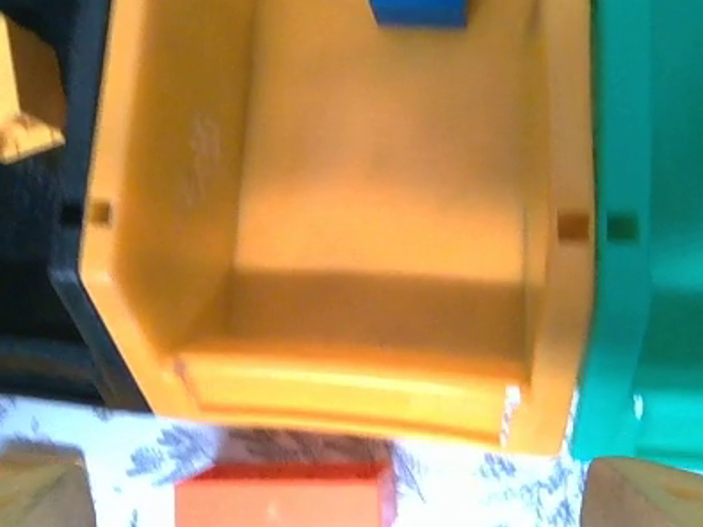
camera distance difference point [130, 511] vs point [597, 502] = 156 mm.
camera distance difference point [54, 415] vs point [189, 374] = 60 mm.
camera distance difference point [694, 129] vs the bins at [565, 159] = 66 mm.
